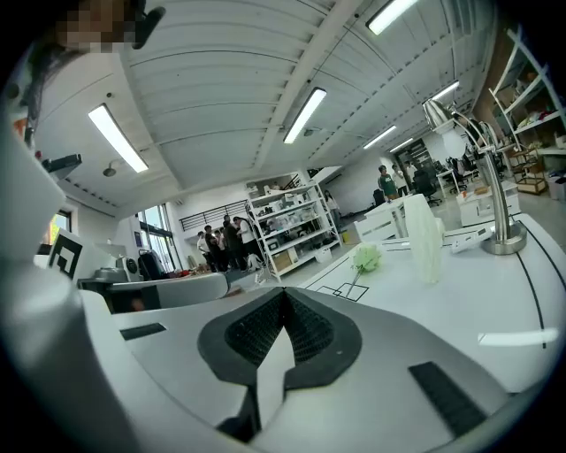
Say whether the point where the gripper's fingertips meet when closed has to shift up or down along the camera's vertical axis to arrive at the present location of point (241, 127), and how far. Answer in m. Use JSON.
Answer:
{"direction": "up", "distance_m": 1.611}

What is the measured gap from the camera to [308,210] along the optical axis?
10.356 ft

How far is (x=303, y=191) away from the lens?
3.734 meters

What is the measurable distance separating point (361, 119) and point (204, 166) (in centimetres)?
383.4

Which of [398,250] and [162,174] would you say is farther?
[162,174]

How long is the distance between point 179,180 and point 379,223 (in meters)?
3.483

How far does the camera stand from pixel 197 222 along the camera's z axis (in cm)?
664.0

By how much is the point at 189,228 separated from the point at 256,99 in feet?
24.130

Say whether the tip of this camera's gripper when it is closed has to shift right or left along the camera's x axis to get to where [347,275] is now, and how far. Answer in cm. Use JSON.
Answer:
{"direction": "right", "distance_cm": 24.0}

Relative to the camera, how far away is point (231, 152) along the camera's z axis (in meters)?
2.457

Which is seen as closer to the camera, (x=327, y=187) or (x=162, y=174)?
(x=162, y=174)

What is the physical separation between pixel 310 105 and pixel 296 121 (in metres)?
0.345

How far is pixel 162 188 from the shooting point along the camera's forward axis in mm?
2339

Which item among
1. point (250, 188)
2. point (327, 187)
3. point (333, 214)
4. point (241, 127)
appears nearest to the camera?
point (241, 127)

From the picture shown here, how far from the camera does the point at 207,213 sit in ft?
21.881

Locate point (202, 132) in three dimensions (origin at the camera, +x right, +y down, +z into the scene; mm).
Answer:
(-1250, -1357, 1630)

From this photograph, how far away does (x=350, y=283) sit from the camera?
15.17 inches

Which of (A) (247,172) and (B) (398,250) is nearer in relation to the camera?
(B) (398,250)

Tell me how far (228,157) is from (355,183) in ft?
15.461

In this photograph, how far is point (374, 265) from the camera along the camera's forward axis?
366 millimetres

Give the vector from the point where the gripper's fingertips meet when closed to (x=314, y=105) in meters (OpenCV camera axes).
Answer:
(0.438, -1.690, 1.417)

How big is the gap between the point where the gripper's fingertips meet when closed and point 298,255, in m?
3.101

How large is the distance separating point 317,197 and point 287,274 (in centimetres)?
219.5

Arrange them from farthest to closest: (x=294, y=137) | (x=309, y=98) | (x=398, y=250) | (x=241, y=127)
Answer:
(x=294, y=137) > (x=241, y=127) > (x=309, y=98) > (x=398, y=250)

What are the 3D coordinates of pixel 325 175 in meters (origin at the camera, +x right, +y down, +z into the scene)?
(1.703, -1.891, 5.262)

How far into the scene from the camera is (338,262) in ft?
1.956

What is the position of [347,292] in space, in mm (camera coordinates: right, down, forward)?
(187, 211, 347)
